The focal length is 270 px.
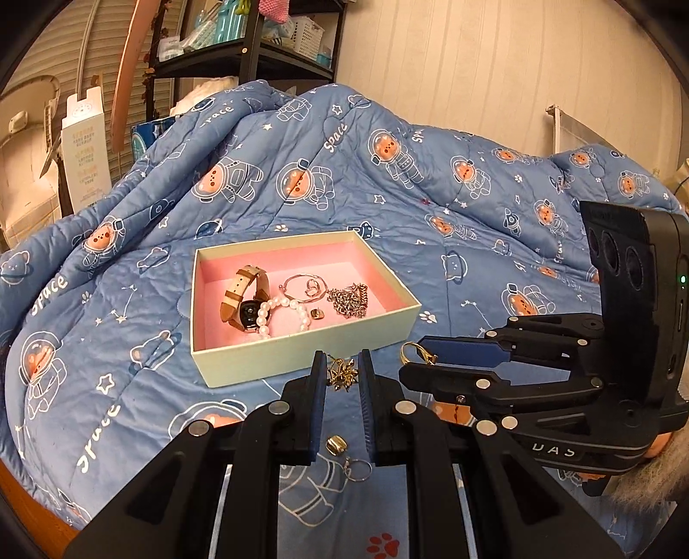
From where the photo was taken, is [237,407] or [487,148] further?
[487,148]

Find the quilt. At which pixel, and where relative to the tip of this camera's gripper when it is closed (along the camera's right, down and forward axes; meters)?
[128,257], offset (-0.315, -0.081, 0.160)

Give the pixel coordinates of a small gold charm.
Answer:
[342, 375]

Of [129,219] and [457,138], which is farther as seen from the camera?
[457,138]

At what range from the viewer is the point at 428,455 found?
5.7 cm

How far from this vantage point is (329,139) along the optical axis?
1.363 feet

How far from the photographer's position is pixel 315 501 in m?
0.13

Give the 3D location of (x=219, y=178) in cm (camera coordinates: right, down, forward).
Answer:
(-19.0, -17.0, 34.7)

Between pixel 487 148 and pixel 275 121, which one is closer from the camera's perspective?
pixel 275 121

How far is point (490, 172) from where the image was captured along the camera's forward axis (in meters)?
0.49

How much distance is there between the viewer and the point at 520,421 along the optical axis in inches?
3.07

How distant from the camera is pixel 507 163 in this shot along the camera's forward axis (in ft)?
1.72

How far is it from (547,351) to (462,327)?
0.561ft

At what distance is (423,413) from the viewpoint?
0.244 feet

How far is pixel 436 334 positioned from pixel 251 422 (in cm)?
24.3

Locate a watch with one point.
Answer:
(241, 301)

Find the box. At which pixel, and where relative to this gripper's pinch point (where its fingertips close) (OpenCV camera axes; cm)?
(301,366), offset (-3.6, 3.0, 8.5)

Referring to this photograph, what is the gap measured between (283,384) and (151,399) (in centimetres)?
11.7

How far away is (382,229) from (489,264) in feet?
0.64

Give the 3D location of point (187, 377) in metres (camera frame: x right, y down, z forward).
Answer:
(-0.133, 0.075, 0.188)

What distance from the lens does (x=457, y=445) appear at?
0.210ft
